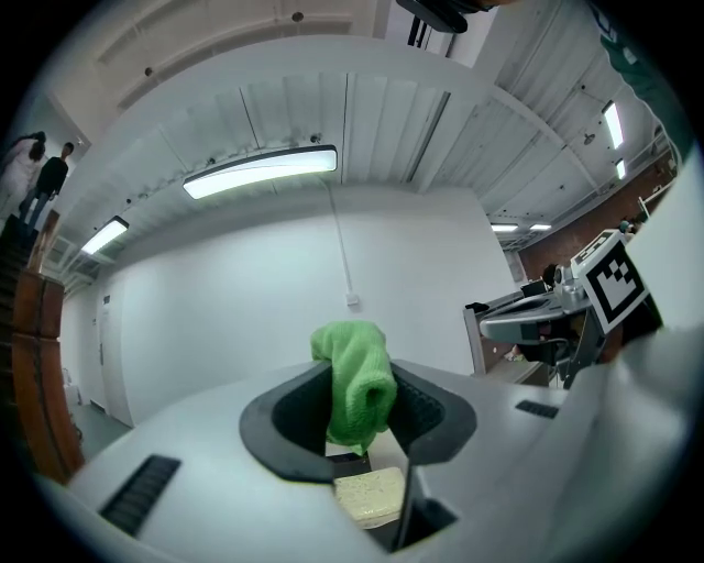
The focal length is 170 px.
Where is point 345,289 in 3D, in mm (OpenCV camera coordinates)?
(-58, 75, 1293)

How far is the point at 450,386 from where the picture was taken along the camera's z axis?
0.07 m

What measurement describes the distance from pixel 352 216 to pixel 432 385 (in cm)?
157.9

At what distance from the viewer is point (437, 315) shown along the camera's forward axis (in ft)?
4.30

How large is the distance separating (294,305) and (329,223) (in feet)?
2.56

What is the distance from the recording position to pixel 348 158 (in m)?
1.35

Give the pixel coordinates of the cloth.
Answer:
[355,385]

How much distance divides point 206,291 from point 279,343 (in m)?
0.81

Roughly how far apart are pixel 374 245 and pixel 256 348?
1.27 metres

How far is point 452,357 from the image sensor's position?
1216 mm

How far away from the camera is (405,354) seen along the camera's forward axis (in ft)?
3.91

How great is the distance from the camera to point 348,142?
117.6cm

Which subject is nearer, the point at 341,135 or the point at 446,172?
the point at 341,135

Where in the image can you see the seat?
[370, 495]

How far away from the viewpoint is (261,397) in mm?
58

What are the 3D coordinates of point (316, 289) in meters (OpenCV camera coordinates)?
(-0.288, 0.075, 1.268)

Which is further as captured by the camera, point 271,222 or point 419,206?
point 419,206

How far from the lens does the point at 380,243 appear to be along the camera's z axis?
1447 mm

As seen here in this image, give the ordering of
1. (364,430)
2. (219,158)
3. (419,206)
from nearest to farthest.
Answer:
(364,430) < (219,158) < (419,206)
